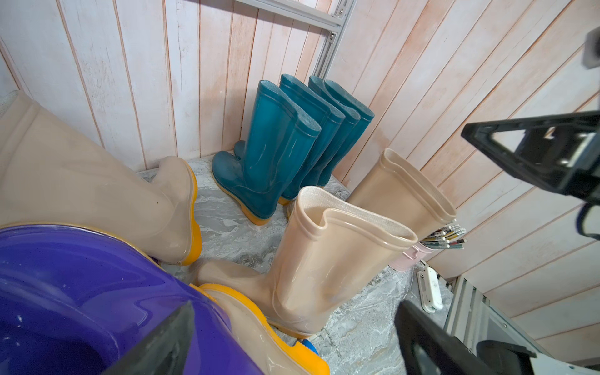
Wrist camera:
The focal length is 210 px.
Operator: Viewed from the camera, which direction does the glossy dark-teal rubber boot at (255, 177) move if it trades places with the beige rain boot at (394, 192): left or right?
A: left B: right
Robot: B
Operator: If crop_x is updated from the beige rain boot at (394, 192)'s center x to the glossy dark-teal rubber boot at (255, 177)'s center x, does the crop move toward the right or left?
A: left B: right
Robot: A
